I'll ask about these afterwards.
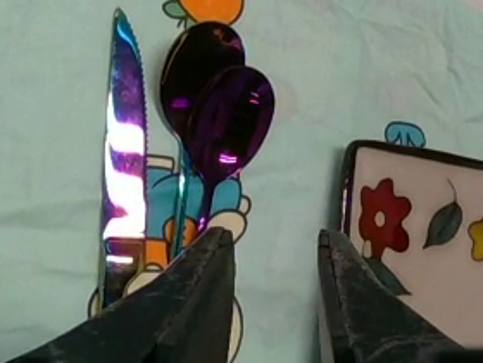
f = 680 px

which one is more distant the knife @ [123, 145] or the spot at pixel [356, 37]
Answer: spot at pixel [356, 37]
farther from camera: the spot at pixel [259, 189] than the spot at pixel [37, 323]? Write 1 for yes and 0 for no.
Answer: 1
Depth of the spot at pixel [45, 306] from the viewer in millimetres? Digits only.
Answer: 286
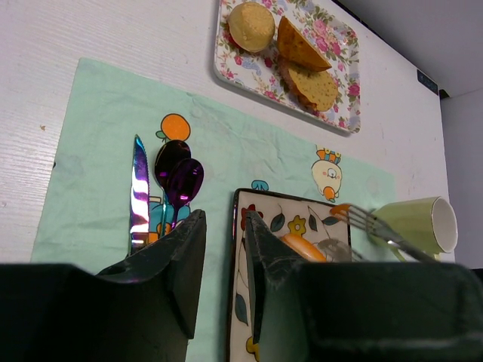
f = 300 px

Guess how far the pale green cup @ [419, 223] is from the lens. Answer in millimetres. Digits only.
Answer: 426
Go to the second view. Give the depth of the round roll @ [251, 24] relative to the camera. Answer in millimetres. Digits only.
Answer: 375
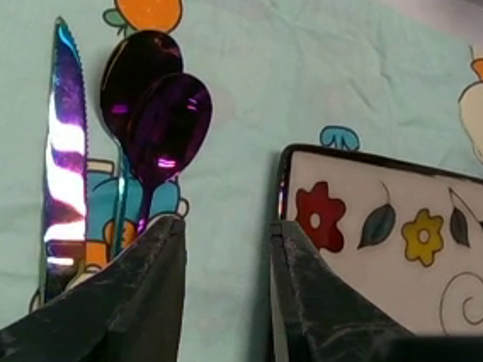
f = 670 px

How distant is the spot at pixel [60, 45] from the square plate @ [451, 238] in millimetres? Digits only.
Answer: 255
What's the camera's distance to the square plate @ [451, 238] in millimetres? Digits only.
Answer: 409
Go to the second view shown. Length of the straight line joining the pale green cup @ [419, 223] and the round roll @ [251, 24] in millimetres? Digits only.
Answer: 362
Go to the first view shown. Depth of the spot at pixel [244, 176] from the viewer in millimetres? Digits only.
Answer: 329
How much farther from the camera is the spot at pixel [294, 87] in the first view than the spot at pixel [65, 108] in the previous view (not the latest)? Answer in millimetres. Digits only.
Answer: 63
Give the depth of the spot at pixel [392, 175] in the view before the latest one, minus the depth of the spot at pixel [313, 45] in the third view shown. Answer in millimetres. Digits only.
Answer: 204
